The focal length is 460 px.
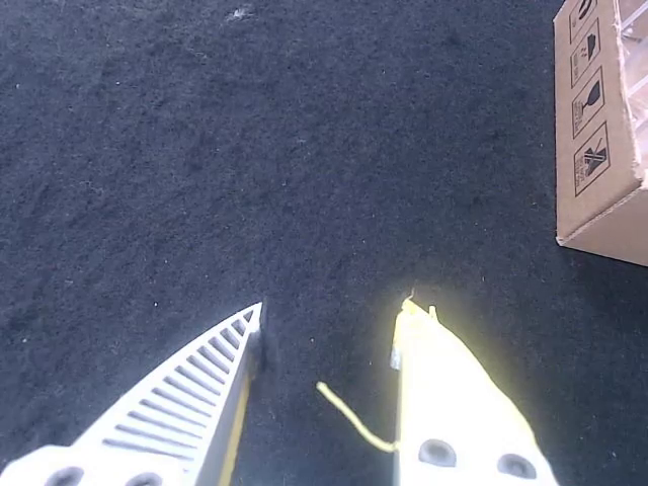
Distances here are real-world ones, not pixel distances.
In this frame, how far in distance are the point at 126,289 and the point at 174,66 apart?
0.115 m

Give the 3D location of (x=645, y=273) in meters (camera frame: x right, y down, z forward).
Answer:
(0.144, 0.015, 0.199)

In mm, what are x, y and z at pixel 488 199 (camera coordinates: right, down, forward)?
(79, -17, 208)

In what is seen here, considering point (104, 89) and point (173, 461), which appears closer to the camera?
point (173, 461)

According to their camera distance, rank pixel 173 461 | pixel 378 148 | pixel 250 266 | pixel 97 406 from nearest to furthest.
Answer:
pixel 173 461 < pixel 97 406 < pixel 250 266 < pixel 378 148

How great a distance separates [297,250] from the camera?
189 millimetres

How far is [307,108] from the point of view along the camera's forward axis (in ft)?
0.728

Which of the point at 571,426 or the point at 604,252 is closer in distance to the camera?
the point at 571,426

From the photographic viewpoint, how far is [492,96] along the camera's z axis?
23.5cm

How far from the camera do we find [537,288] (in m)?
0.192

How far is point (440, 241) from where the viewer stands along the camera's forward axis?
0.197 metres

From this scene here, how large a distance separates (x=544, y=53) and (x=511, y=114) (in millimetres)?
52

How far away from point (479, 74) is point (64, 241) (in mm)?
213

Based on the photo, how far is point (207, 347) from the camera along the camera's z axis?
0.103 metres

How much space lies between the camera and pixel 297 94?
0.739ft

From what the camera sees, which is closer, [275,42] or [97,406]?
[97,406]

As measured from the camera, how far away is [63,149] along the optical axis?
0.200 metres

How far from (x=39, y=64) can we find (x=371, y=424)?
0.718 ft

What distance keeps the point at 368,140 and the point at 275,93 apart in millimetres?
51

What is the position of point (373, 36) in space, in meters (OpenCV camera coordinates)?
(0.032, -0.107, 0.247)

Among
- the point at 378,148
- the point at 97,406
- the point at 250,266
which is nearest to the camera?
the point at 97,406

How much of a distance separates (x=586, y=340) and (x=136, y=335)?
0.174 m

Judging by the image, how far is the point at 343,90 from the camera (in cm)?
22.9
